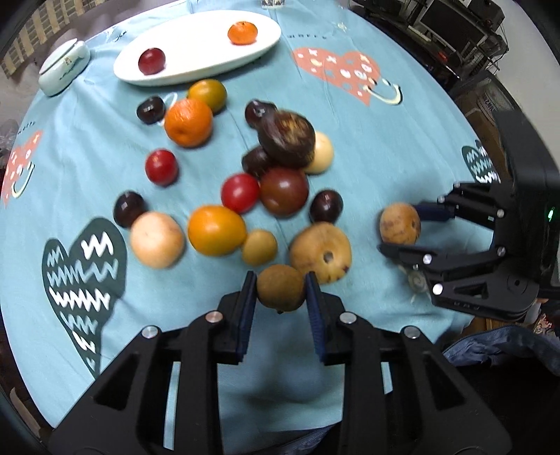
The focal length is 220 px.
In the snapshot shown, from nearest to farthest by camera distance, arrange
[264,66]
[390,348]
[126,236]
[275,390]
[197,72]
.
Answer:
[390,348] < [275,390] < [126,236] < [197,72] < [264,66]

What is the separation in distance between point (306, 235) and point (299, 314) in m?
0.062

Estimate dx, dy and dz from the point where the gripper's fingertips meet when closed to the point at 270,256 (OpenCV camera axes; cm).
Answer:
(-0.6, -1.0, 2.2)

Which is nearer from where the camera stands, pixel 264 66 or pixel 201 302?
pixel 201 302

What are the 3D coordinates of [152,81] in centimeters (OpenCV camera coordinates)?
(-14.3, -15.9, 17.2)

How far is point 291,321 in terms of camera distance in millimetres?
152

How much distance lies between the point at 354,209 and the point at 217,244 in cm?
12.3

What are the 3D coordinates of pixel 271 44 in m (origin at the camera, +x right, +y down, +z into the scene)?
(-0.011, -0.222, 0.201)

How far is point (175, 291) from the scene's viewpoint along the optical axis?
147mm

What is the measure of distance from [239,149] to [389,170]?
0.516 feet

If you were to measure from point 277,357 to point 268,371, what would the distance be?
0.046 feet

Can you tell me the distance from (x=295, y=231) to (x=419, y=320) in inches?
5.65

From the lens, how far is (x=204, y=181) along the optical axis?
0.581 feet

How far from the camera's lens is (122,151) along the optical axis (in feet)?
0.567

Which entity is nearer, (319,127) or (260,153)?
(260,153)

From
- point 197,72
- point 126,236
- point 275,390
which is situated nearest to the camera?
point 275,390

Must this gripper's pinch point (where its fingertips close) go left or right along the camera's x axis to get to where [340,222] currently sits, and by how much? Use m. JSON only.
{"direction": "right", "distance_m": 0.053}

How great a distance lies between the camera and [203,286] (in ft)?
0.497

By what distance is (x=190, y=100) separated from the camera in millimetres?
158

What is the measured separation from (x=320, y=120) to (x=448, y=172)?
19.0 centimetres

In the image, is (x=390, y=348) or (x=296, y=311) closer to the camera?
(x=390, y=348)

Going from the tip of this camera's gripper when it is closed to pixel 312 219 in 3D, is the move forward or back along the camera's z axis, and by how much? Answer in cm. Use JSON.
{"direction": "forward", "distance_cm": 3.7}

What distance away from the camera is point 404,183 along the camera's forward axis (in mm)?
205

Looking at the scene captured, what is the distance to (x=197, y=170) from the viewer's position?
0.588 ft

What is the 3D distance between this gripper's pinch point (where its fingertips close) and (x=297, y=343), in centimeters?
6.3

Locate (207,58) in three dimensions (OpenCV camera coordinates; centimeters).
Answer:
(-9.9, -22.4, 22.0)

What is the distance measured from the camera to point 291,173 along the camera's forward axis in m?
0.151
